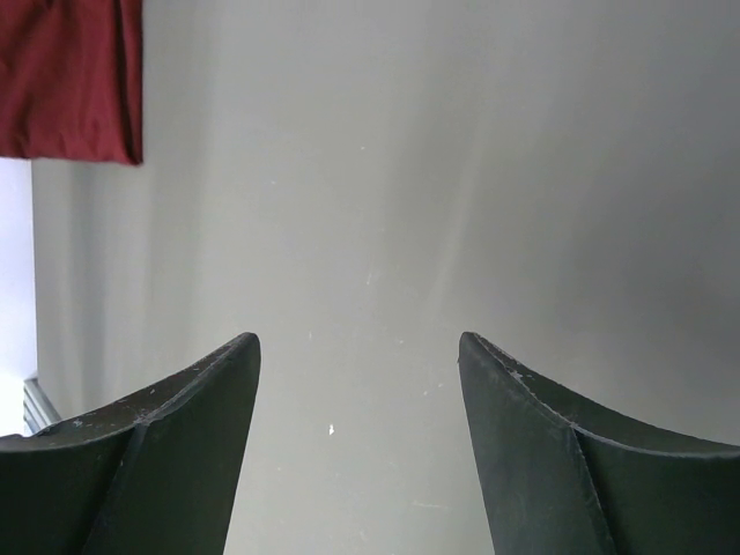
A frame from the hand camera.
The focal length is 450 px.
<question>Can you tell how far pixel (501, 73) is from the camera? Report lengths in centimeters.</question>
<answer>18.5 cm</answer>
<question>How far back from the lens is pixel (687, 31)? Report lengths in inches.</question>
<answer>5.7 in</answer>
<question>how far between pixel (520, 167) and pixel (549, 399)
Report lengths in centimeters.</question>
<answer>11.9 cm</answer>
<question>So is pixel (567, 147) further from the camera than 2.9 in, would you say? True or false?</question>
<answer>true</answer>
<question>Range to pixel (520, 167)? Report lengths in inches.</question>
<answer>7.2 in</answer>
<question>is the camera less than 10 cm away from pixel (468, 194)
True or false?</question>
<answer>false</answer>
